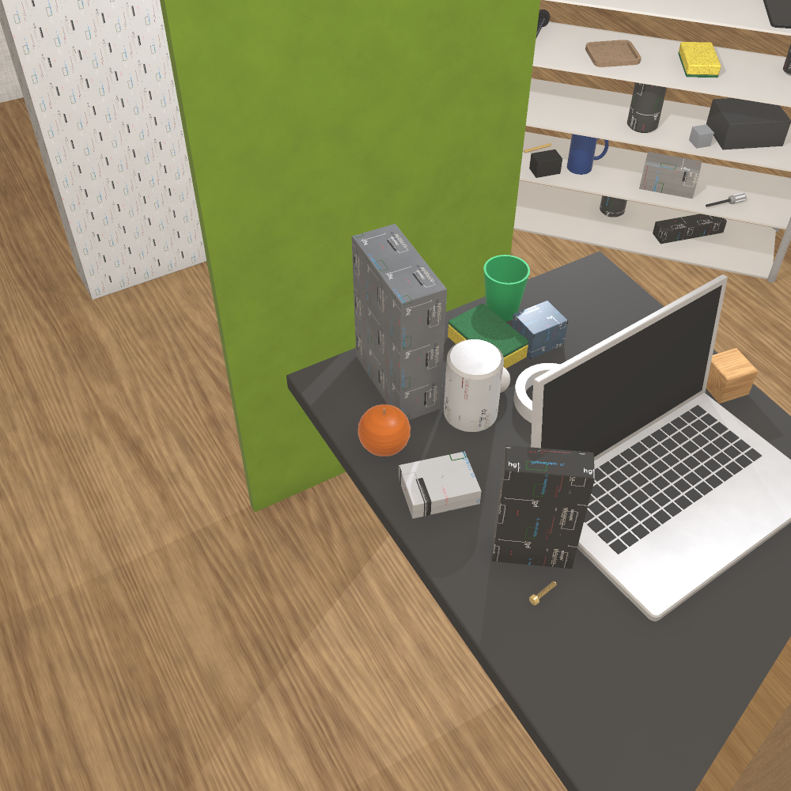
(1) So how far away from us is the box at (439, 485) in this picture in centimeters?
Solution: Maybe 119.2 centimetres.
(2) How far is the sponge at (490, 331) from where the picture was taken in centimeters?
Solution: Estimated at 137.8 centimetres.
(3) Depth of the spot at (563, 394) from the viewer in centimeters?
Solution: It's roughly 111.4 centimetres from the lens.
